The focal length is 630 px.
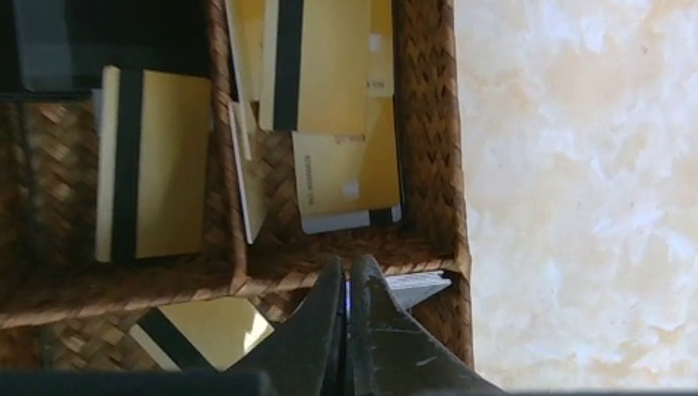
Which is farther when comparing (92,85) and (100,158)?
(100,158)

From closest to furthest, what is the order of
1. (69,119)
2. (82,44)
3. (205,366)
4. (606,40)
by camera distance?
(82,44), (69,119), (205,366), (606,40)

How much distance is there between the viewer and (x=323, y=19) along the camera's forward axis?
315 mm

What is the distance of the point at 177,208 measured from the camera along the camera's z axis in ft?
0.990

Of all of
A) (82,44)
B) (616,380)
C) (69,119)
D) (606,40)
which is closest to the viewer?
(82,44)

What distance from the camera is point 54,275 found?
11.24 inches

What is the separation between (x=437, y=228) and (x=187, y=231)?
0.121 meters

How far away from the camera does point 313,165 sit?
1.062ft

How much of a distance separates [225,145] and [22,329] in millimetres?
122

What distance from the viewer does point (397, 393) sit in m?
0.073

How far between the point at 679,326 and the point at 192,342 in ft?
0.981

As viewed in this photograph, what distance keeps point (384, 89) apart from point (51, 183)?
0.554 ft

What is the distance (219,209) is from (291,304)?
61mm

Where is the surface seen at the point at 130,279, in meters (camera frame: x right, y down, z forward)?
(-0.093, 0.035, 0.269)

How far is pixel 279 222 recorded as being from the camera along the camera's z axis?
0.326 m

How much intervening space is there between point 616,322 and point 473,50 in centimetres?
18.8

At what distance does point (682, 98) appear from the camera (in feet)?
1.243

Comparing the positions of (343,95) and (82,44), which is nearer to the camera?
(82,44)

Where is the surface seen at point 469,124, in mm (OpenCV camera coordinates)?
(66, -40, 346)

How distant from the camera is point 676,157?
38.2 centimetres

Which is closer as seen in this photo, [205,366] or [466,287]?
[466,287]

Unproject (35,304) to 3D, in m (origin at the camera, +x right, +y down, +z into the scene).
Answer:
(-0.120, 0.041, 0.241)

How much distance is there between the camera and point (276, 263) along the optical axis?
0.281 metres
